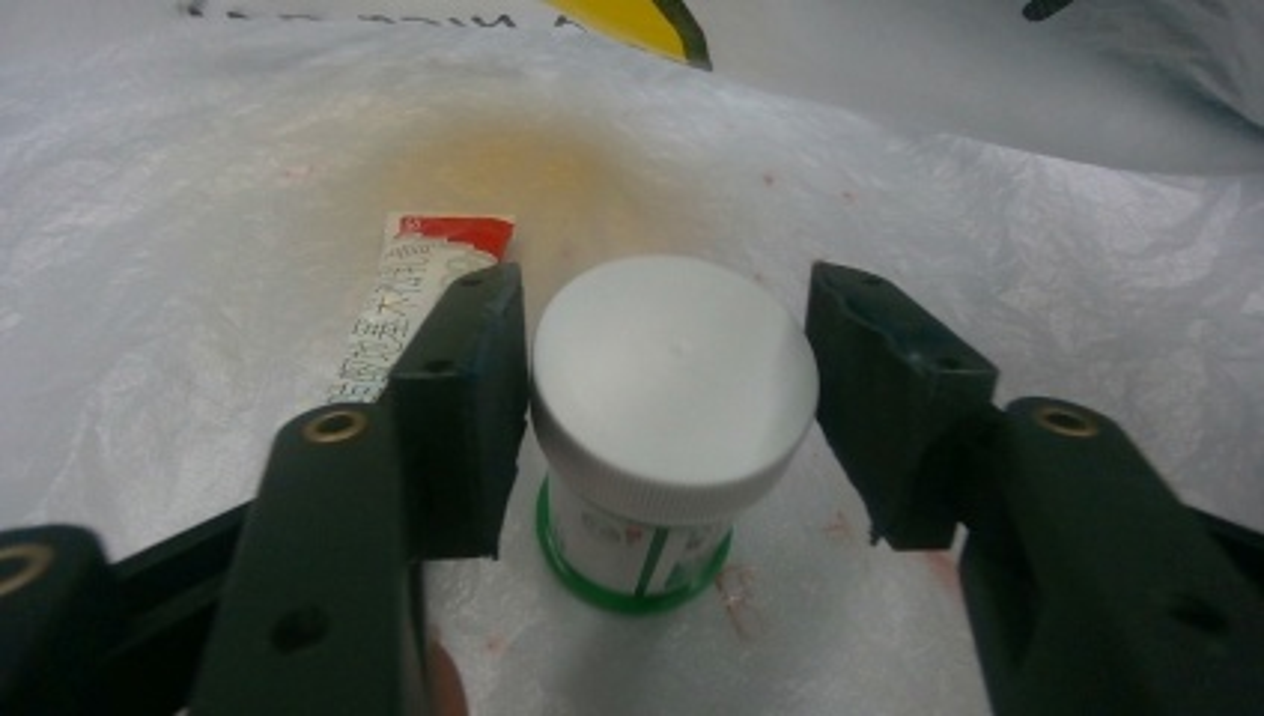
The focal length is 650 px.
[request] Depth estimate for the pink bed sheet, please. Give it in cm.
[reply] no pink bed sheet in view
